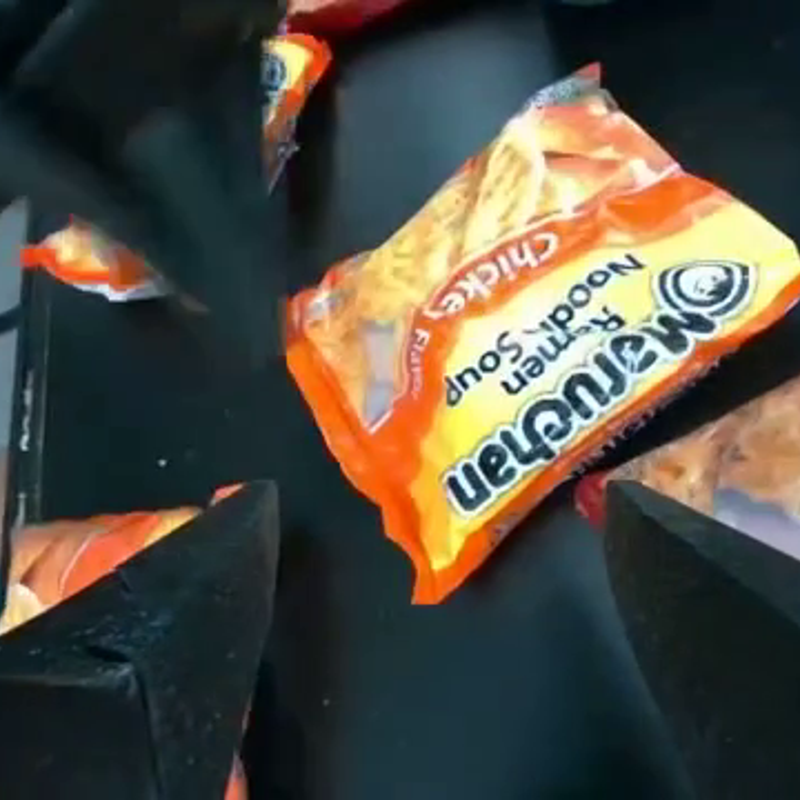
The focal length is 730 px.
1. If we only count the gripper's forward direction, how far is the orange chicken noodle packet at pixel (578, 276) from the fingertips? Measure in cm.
10.0 centimetres
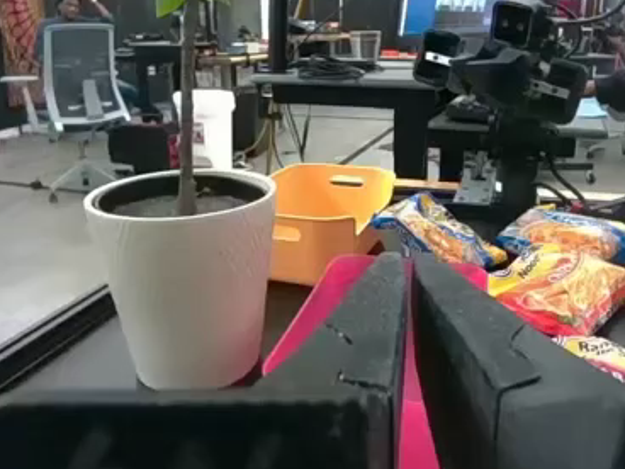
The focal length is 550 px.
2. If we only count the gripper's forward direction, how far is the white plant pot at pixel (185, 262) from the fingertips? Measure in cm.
21.8 centimetres
